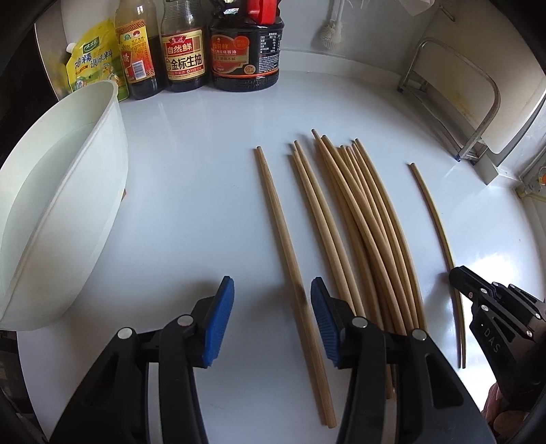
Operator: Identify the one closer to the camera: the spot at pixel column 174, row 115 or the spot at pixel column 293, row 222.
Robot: the spot at pixel column 293, row 222
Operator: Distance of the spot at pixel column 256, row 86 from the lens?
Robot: 241 millimeters
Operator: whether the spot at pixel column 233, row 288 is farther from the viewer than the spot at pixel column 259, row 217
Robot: no
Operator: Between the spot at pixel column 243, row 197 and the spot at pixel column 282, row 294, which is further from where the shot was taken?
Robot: the spot at pixel column 243, row 197
